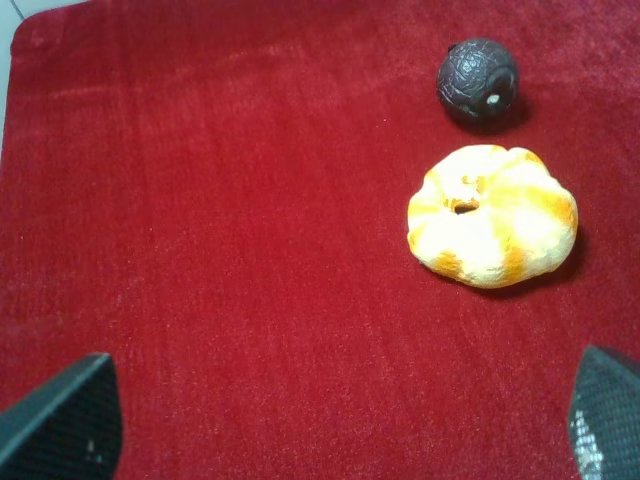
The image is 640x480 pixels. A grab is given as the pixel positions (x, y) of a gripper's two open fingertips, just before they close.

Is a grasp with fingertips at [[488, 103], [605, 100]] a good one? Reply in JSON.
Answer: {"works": false, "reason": "finger_hits_object"}

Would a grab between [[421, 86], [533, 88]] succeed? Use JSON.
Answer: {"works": true}

